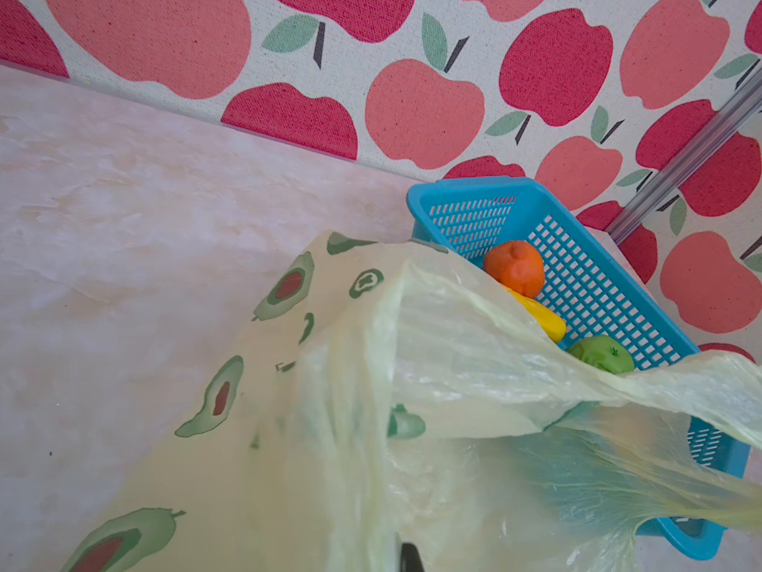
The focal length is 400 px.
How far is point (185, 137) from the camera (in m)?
0.43
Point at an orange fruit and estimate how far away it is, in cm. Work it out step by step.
Location: (513, 263)
Edges: (493, 248), (544, 284)
Size in the image = sqrt((544 - 493)^2 + (284 - 248)^2) = 62 px
True size: about 6.6 cm
Distance from the camera = focal length * true size / size in the image = 400 * 6.6 / 62 = 42.6 cm
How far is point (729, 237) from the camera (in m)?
0.71
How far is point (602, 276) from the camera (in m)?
0.48
